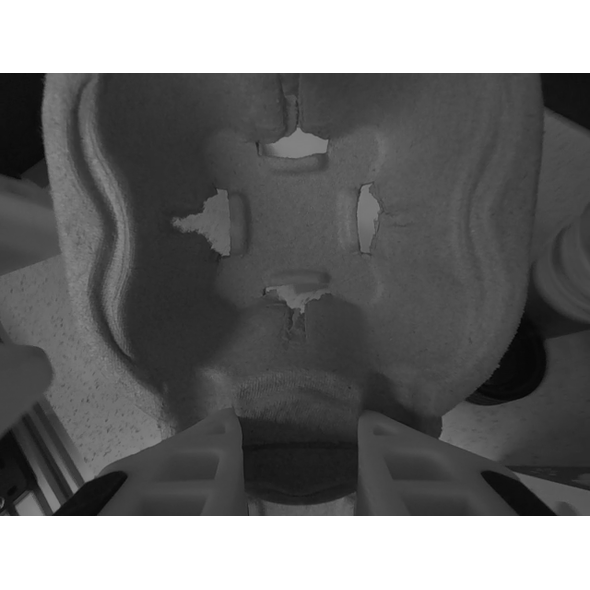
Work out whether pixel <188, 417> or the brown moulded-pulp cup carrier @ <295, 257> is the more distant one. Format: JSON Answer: {"estimate": "brown moulded-pulp cup carrier @ <295, 257>"}
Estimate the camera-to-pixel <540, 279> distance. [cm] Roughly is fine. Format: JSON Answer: {"estimate_cm": 29}
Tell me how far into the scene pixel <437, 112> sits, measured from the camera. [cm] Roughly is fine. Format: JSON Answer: {"estimate_cm": 8}
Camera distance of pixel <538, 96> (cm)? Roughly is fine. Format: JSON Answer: {"estimate_cm": 7}
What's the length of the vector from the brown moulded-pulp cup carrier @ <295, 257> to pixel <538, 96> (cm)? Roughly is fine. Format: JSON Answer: {"estimate_cm": 7}
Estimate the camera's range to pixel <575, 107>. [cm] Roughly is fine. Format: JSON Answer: {"estimate_cm": 45}
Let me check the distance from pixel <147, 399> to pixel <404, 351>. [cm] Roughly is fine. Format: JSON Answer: {"estimate_cm": 7}
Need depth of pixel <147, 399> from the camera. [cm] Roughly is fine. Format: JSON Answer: {"estimate_cm": 9}
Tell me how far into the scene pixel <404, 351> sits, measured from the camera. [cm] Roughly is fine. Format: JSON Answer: {"estimate_cm": 9}
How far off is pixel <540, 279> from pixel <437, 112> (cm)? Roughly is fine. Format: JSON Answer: {"estimate_cm": 27}
